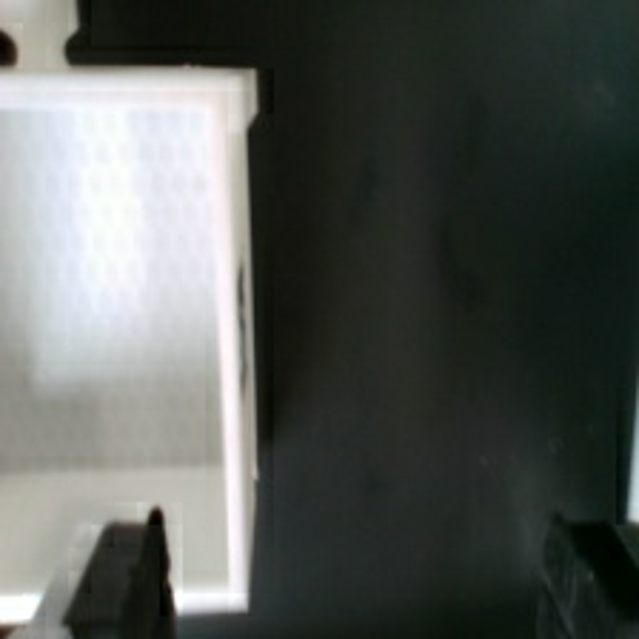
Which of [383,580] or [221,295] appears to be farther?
[383,580]

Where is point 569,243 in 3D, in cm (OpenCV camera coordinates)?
(9.0, -1.5, 16.6)

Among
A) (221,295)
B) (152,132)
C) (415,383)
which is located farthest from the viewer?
(415,383)

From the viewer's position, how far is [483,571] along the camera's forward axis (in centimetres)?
18.8

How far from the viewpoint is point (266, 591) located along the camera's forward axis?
0.183 meters

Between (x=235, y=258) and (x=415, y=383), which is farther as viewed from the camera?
(x=415, y=383)

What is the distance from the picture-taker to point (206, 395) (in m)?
0.166

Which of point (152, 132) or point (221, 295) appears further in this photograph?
point (152, 132)

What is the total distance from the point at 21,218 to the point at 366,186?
0.117 meters

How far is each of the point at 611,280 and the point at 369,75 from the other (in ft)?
0.335

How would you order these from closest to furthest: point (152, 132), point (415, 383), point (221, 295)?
point (221, 295), point (152, 132), point (415, 383)

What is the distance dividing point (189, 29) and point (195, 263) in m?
0.043

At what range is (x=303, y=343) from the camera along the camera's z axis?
0.546 feet

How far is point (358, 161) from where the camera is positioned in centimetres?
15.6

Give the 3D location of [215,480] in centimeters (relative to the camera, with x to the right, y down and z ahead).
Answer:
(-4.0, 3.4, 16.4)

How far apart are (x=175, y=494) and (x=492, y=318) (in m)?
0.122

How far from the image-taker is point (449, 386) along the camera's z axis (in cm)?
17.3

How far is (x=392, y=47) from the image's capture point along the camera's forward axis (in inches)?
5.95

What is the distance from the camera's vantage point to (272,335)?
0.541 feet

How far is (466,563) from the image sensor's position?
0.613ft

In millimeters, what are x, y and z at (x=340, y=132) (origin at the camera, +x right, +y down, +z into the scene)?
(6, -35, 154)

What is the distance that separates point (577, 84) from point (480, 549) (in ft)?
0.348
